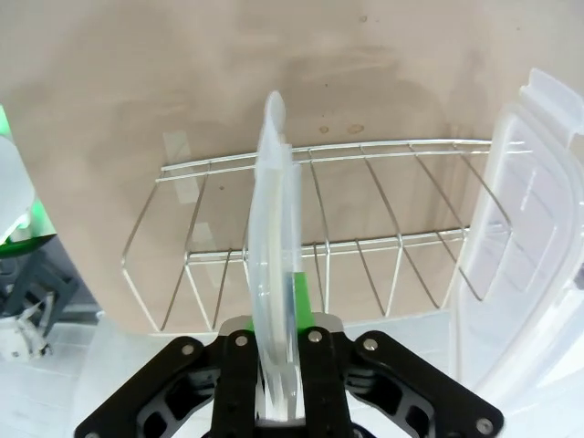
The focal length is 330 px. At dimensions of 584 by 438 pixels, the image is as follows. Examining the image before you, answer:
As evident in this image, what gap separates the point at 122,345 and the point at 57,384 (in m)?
0.487

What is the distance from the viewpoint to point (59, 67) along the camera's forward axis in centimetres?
18.0

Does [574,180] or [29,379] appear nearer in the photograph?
[574,180]

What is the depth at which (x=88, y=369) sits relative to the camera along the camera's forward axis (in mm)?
1290

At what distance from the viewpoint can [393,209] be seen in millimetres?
263

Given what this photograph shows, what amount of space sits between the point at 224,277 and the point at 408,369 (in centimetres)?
23.0

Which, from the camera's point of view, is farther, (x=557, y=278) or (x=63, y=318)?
(x=63, y=318)

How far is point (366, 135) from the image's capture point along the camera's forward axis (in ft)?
0.749

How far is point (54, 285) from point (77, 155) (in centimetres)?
165.2

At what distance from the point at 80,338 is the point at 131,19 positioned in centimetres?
191.3

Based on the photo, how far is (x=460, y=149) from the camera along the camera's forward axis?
0.233 metres

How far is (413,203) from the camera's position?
0.856 feet

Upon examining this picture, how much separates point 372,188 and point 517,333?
0.509 ft

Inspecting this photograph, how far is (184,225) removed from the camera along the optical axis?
0.879ft

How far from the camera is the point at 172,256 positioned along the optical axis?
0.942ft

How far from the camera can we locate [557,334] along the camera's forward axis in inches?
4.06

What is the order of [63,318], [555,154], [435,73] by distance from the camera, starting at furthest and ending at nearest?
1. [63,318]
2. [435,73]
3. [555,154]

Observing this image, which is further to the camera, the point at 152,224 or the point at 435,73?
the point at 152,224

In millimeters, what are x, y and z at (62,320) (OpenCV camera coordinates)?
(-1422, 588, 1652)

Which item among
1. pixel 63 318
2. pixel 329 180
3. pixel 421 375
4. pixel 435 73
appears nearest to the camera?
pixel 421 375

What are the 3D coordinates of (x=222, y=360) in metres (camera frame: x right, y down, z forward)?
(-0.022, 0.042, 0.096)

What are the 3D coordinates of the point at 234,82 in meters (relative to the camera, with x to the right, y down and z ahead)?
(-0.037, -0.094, 0.203)

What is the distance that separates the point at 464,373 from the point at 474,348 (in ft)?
0.071
